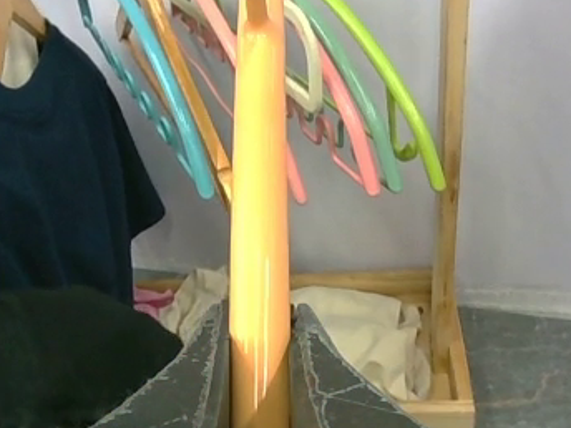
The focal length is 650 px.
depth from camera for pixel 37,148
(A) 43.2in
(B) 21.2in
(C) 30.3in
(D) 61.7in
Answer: B
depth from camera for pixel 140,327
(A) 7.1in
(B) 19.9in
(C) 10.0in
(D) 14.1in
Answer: D
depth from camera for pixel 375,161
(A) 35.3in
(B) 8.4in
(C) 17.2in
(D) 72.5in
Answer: C
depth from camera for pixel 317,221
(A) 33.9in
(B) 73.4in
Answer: A
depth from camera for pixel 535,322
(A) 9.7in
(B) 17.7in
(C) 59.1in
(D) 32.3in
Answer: D
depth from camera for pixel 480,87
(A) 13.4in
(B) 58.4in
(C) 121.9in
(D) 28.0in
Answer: D
